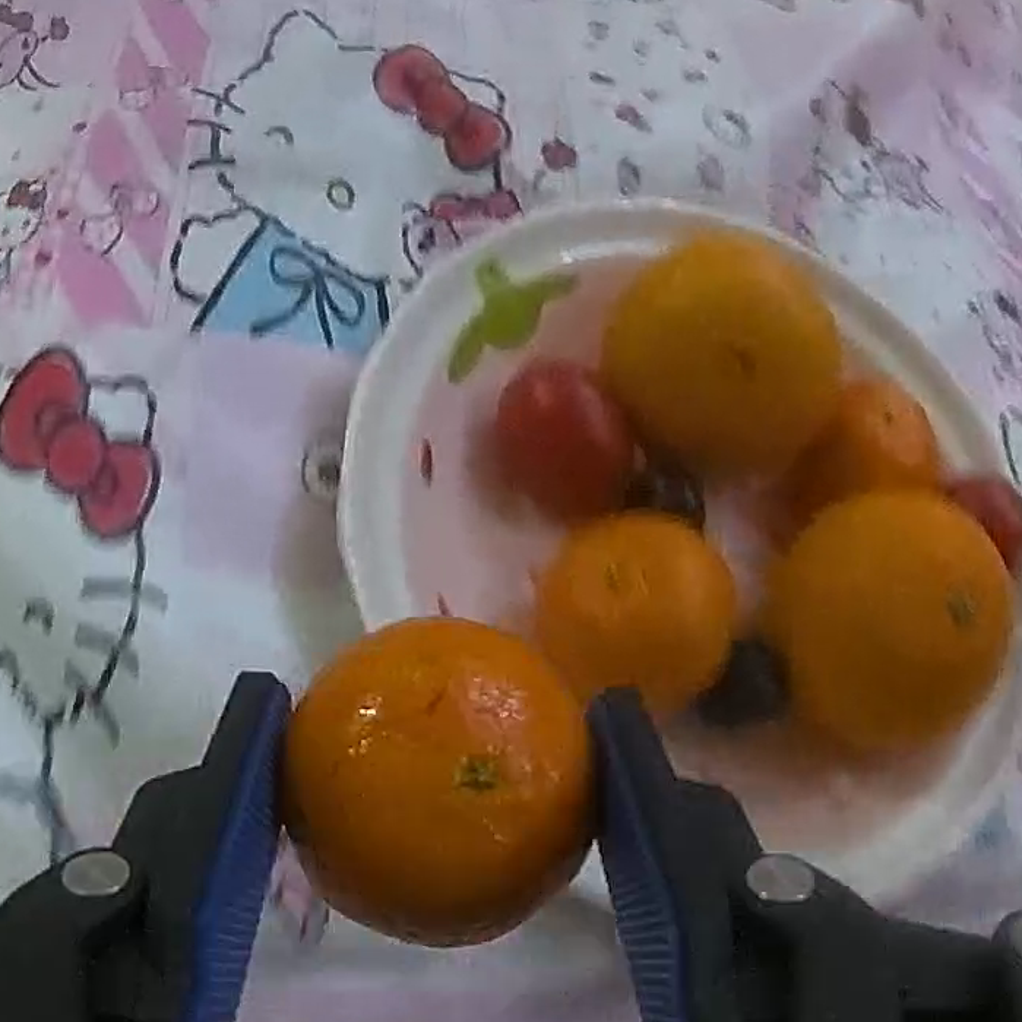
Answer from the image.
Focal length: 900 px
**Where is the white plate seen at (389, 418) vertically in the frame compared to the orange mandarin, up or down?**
Up

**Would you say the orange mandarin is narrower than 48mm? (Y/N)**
Y

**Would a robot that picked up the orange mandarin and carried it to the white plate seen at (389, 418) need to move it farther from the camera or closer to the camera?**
Farther

